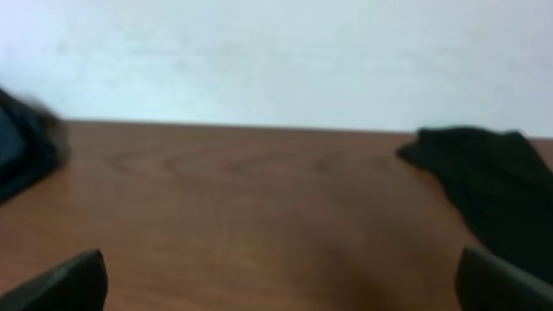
### I need the actual distance from pixel <541, 235> to pixel <309, 11>, not the on-screen one. Round it. Say it as you would aloud.
Forty-one centimetres

### I need the actual distance from pixel <521, 153> to pixel <125, 217>, not the on-screen one. Round it. Say it as you would aloud.
Fifty-eight centimetres

### I need the actual distance from pixel <335, 99> to pixel <29, 139>, not the on-screen one. Round it. Say it as you would aloud.
Forty-eight centimetres

### Less than 100 centimetres between the lens and pixel <309, 11>? Reply YES or NO.
YES

### please estimate depth for pixel <335, 99>
Round it. Say it as you would aloud.
Fifty-eight centimetres

### I need to know which of pixel <541, 235> and pixel <521, 153> is farther from the camera.
Pixel <521, 153>

### Tell me how far into the scene pixel <125, 217> sits, measured from the camera. Round it. Say it as you would aloud.
Fifty centimetres

